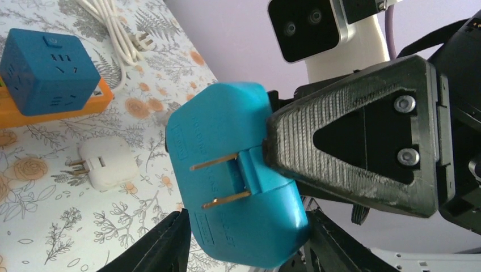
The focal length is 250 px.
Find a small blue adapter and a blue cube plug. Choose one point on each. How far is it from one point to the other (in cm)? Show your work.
Small blue adapter: pixel (243, 202), depth ≈ 8.4 cm
Blue cube plug: pixel (49, 73), depth ≈ 22.1 cm
Gap across the image ≈ 19.3 cm
Depth gap = 22.1 - 8.4 = 13.7 cm
Distance = √(gap across the image² + depth gap²) = √(19.3² + 13.7²) = 23.7 cm
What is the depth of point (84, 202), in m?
0.271
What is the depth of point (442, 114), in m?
0.105
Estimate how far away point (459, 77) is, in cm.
16.1
